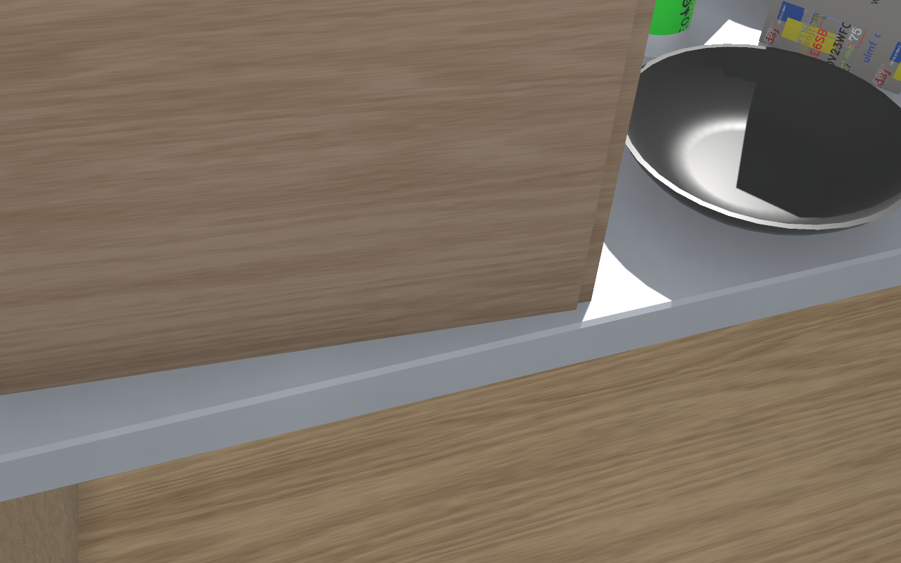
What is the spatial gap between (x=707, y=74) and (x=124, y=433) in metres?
0.343

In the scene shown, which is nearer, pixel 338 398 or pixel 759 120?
pixel 338 398

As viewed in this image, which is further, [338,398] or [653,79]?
[653,79]

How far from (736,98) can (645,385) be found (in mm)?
803

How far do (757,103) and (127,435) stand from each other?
35.7 cm

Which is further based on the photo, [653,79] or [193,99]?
[653,79]

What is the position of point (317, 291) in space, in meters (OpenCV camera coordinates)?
(-0.052, 0.004, 0.316)

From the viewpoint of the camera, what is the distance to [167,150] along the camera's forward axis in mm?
255

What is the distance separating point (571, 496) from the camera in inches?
42.41

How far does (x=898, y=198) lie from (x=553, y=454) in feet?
2.636

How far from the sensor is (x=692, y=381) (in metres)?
1.205

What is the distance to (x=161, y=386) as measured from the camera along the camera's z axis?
1.075 feet

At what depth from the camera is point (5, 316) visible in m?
0.293

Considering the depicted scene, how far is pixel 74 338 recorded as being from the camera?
0.308 metres

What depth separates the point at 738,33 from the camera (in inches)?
20.20

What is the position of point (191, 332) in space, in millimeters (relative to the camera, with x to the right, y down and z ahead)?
(-101, 20, 319)

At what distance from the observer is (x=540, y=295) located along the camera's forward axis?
345 millimetres
